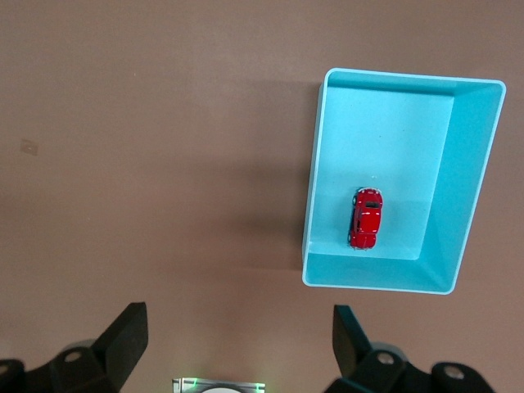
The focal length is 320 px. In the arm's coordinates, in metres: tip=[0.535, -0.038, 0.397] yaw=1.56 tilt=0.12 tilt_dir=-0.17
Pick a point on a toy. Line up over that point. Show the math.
Toy: pixel (366, 200)
Spot straight below the gripper: (259, 178)
Error right in the picture ≈ 0.177 m
Error up in the picture ≈ -0.033 m
Picture right, in the arm's axes = (cos(yaw), sin(yaw)) = (cos(1.56), sin(1.56)) = (0.011, 1.000)
Picture up, in the arm's axes = (-sin(yaw), cos(yaw)) = (-1.000, 0.011)
Move = error right × picture right + error up × picture up = 0.177 × (0.011, 1.000) + (-0.033) × (-1.000, 0.011) = (0.035, 0.177) m
Goal = tip + move = (0.535, -0.038) + (0.035, 0.177) = (0.570, 0.139) m
Length of the move = √(0.035² + 0.177²) = 0.180 m
Lined up already (within 0.02 m)? 0.180 ≥ 0.02, so no
